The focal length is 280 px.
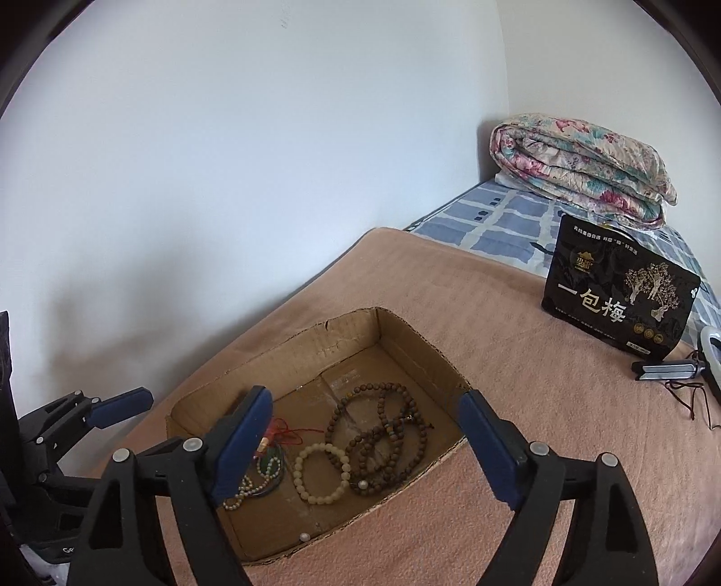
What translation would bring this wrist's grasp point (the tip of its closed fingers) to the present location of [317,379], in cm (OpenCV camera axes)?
(-5.2, 3.9, 17.5)

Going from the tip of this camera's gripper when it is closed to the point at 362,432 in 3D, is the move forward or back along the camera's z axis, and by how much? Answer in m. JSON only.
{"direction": "forward", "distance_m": 0.118}

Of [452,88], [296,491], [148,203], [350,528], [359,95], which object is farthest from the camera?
[452,88]

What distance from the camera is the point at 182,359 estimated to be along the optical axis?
1.097ft

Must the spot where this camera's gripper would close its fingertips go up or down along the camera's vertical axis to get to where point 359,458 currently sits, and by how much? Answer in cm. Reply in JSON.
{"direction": "down", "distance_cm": 9.7}

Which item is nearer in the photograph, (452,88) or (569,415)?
(569,415)

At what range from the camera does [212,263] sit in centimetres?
32.8

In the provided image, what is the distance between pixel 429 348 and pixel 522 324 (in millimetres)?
184

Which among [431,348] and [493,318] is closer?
[431,348]

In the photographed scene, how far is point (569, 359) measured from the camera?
280 mm

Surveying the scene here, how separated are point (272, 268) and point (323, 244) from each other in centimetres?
10.6

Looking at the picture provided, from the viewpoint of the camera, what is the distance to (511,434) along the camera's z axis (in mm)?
76

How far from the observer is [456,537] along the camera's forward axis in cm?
16.4

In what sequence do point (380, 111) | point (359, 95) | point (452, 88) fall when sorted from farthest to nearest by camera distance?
point (452, 88) > point (380, 111) > point (359, 95)

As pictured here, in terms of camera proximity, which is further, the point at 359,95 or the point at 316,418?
the point at 359,95

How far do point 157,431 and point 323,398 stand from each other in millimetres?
237

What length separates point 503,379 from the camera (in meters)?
0.28

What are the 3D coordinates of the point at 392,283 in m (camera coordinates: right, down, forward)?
(0.047, -0.046, 0.434)

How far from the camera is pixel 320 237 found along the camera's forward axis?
0.46 meters

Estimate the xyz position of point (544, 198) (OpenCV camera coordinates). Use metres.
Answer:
(0.638, -0.400, 0.758)

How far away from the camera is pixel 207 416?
0.818ft

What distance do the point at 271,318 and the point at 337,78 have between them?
412 millimetres

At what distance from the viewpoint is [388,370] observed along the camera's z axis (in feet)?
0.98

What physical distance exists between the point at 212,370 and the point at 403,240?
399 mm

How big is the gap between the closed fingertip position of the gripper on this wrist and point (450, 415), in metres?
0.16

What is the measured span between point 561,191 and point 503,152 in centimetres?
25.1

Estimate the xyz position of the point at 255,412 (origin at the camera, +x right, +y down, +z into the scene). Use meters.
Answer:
(-0.042, 0.039, 0.097)
